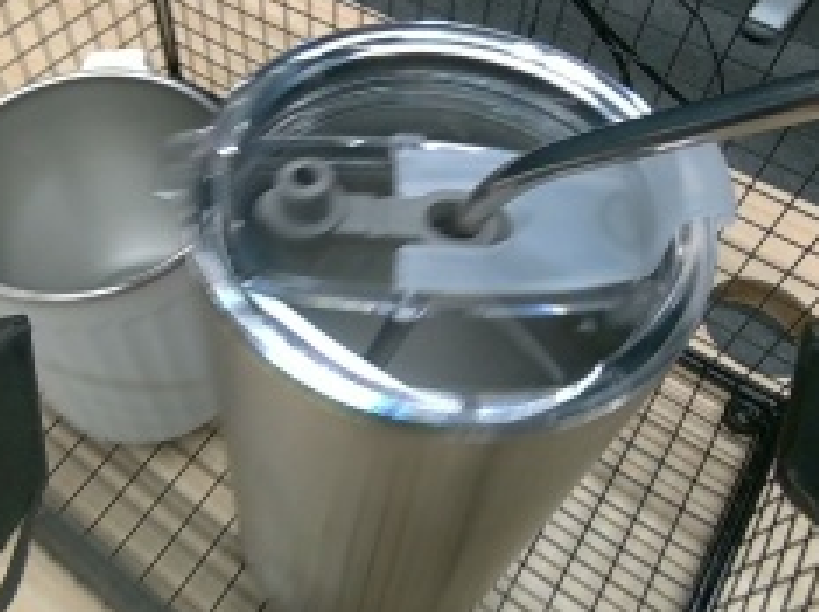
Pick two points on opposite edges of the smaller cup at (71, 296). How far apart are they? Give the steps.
Physical span: about 10.7 cm
Endpoints: (71, 75), (71, 421)
Span in the image = 421 - 75 = 346 px
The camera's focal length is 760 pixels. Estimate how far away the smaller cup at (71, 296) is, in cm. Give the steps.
Depth = focal length * physical span / span in the image = 760 * 10.7 / 346 = 23.5 cm
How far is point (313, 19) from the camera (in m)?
0.439
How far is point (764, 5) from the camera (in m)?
1.481
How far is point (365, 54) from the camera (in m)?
0.145
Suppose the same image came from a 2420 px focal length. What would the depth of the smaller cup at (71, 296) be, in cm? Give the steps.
Depth = focal length * physical span / span in the image = 2420 * 10.7 / 346 = 74.8 cm
